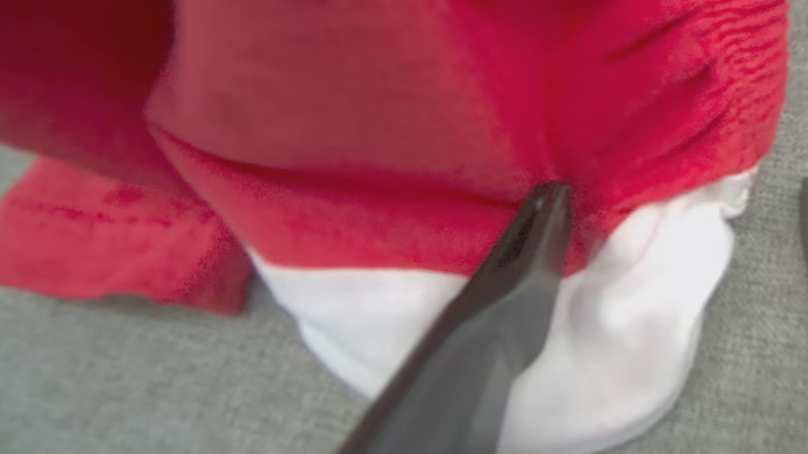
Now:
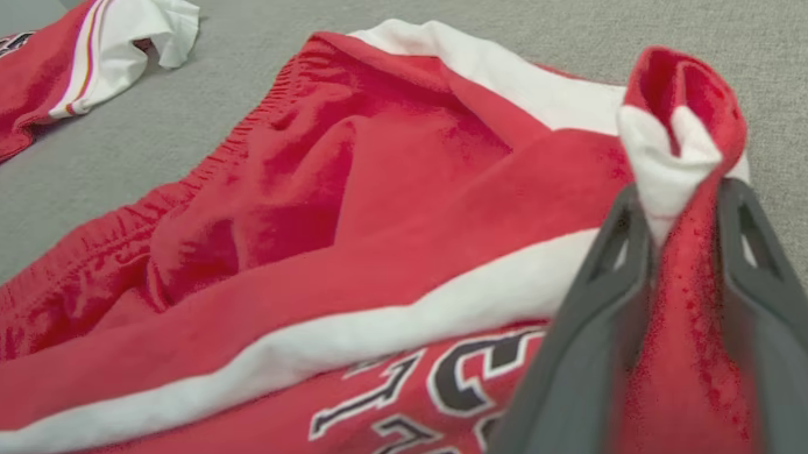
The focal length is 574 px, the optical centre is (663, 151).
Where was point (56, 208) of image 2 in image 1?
out of view
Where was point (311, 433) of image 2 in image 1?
moved
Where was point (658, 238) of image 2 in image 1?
moved
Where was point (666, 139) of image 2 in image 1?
moved
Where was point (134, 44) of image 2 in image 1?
out of view
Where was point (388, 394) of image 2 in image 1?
out of view
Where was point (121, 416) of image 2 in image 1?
out of view
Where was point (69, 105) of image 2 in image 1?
out of view
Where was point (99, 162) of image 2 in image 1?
out of view
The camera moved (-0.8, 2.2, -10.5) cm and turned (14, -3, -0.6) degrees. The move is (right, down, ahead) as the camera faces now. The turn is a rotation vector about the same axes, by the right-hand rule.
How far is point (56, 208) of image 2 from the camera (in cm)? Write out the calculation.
Same point in image 1: out of view, so can't triangulate
Estimated depth ≈ 28.1 cm
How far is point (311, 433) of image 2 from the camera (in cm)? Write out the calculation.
Same point in image 1: it moved, so can't triangulate
Estimated depth ≈ 11.3 cm
